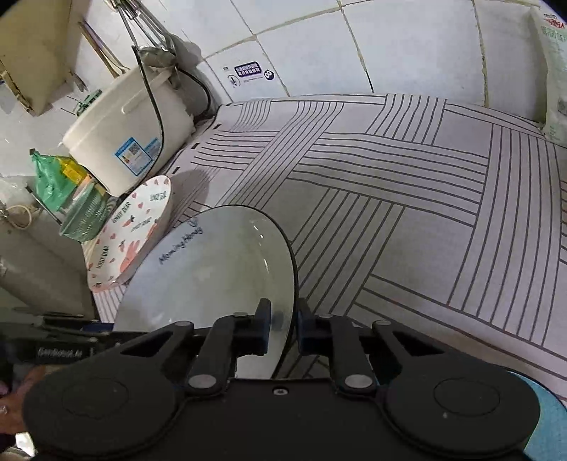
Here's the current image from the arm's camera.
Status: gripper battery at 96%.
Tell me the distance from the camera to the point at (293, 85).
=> 0.351 metres
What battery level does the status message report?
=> The status message reports a battery level of 96%.
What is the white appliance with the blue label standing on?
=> It is standing on the surface with the striped line pattern.
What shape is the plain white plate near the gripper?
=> The plate is round, though it looks oval from this angle.
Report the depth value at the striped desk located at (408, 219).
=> 0.168 metres
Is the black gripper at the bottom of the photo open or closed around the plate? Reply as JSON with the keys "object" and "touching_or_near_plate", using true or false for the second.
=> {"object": "black gripper", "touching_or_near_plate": true}
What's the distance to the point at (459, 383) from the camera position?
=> 0.048 metres
